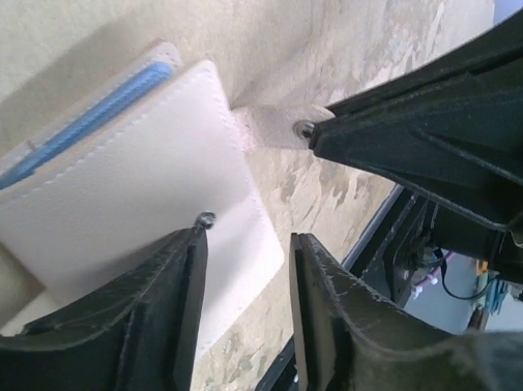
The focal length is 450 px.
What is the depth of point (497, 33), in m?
0.151
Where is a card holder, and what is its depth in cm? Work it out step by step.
Position in the image: (134, 163)
Opposite edges: (46, 295), (242, 153)
Size in the image = √((242 − 46)² + (295 − 153)²) = 242 px
True size ≈ 7.5 cm
Depth = focal length × true size ÷ size in the image = 450 × 7.5 ÷ 242 = 13.9 cm
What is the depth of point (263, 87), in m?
0.205
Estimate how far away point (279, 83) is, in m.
0.213
